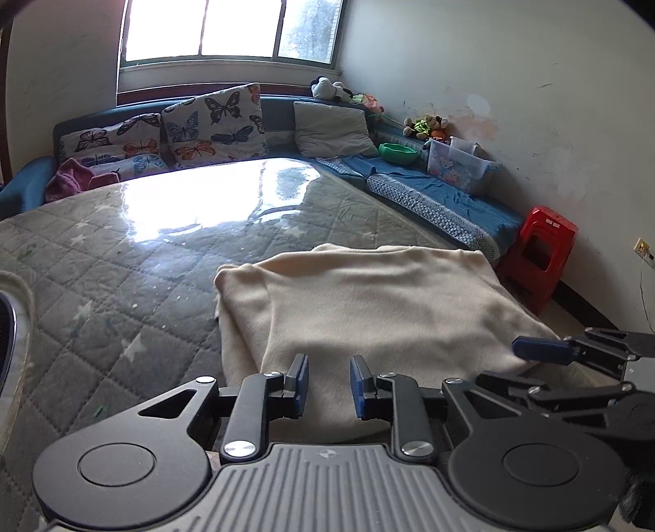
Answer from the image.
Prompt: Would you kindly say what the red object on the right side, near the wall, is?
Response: A plastic stool

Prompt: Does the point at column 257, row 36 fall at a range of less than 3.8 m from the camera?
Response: Yes

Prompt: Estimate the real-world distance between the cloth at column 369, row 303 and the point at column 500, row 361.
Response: Approx. 0.11 m

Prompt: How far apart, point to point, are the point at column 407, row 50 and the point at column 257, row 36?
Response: Approx. 1.33 m

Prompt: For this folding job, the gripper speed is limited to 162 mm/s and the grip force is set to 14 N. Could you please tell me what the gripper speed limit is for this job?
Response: 162 mm/s

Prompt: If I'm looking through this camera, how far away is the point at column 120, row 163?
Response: Approx. 1.16 m

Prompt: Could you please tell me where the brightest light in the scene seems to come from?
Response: The window at the top

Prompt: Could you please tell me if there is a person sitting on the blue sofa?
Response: No, nobody is sitting there.

